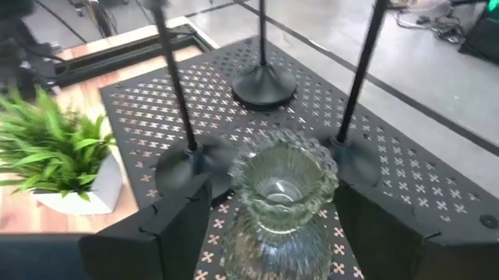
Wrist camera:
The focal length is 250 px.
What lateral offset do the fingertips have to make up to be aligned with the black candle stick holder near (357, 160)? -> Right by 0.065 m.
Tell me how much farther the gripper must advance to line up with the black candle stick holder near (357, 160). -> 0.065 m.
